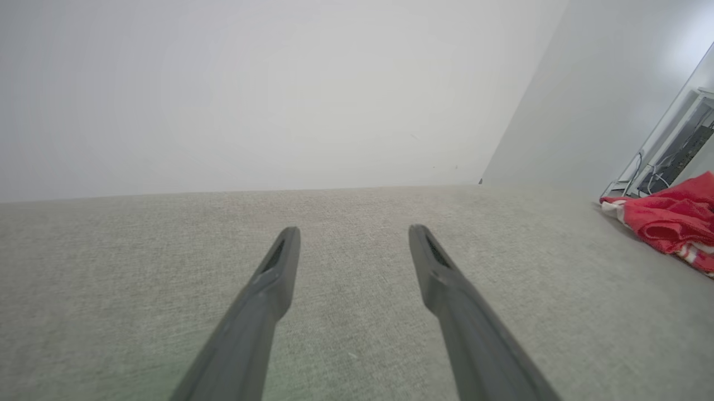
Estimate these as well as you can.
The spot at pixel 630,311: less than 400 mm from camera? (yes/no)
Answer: yes
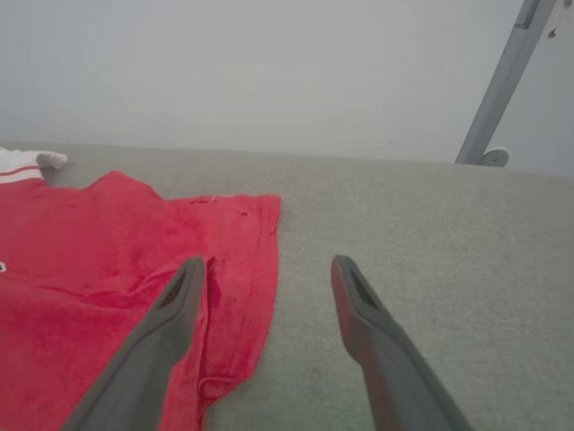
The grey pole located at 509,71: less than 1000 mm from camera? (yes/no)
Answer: yes
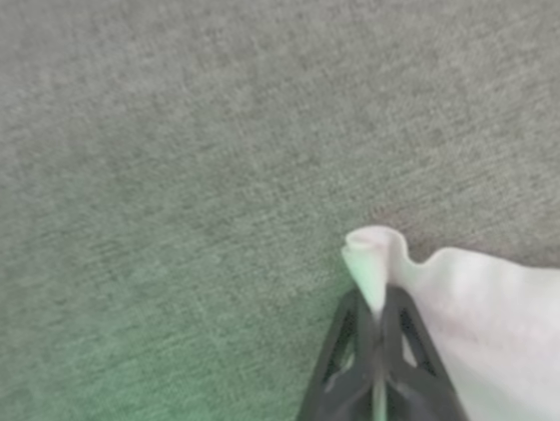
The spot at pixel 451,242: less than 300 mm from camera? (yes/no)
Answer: yes
